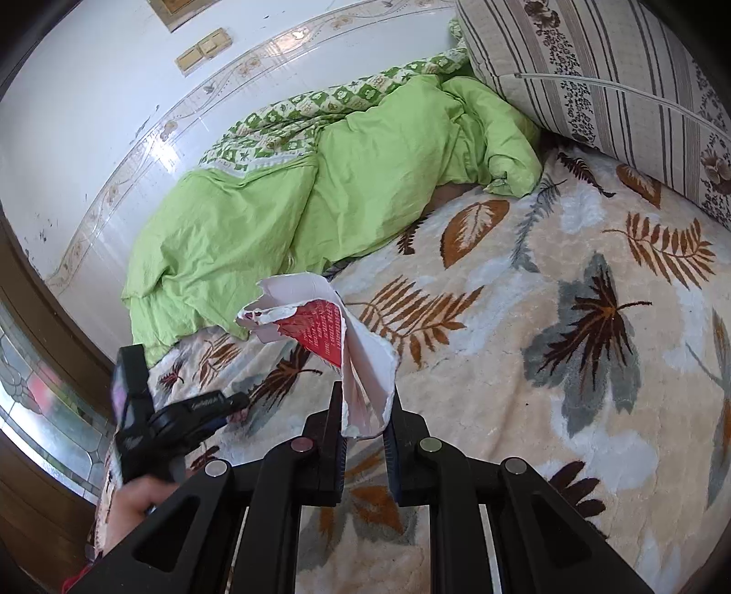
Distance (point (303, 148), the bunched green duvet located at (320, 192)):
3.9 inches
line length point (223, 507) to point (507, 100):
24.7 inches
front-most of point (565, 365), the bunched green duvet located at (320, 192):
Point (565, 365)
